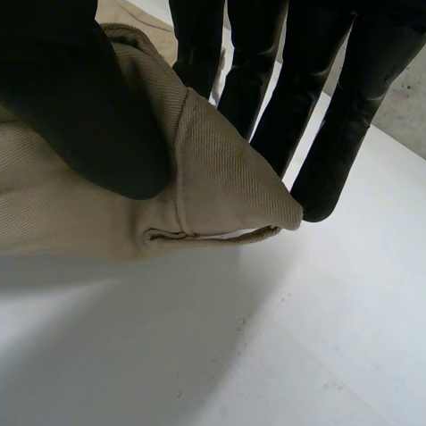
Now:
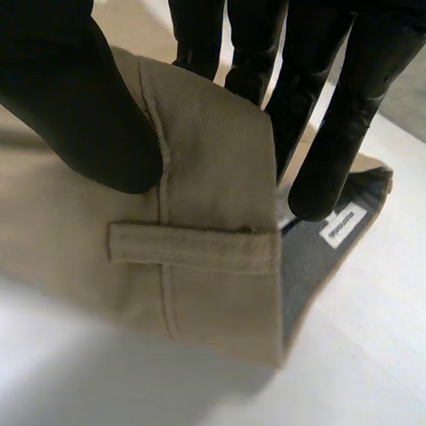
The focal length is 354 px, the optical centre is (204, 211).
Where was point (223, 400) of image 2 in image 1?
out of view
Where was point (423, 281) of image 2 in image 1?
[405, 291]
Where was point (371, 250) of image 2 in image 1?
[346, 255]
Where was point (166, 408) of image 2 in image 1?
out of view
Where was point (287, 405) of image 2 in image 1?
out of view
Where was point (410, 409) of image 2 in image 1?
out of view
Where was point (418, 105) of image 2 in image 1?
[394, 105]
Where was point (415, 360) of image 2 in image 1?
[398, 387]
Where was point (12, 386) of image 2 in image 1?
out of view
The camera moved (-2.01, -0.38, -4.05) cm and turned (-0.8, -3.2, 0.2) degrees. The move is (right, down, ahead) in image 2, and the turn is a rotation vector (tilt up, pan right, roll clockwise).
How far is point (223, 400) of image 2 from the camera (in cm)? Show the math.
Same point in image 1: out of view, so can't triangulate
Depth by eye ≈ 15.7 cm
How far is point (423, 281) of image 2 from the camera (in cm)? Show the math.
Same point in image 1: (405, 291)
Lens distortion: small
Without the rotation = (405, 291) rotated by (0.8, 3.2, -0.2) degrees = (432, 288)
Disparity in x = 432 - 423 = 9 px, too small to triangulate
Depth by eye ≈ 28.3 cm
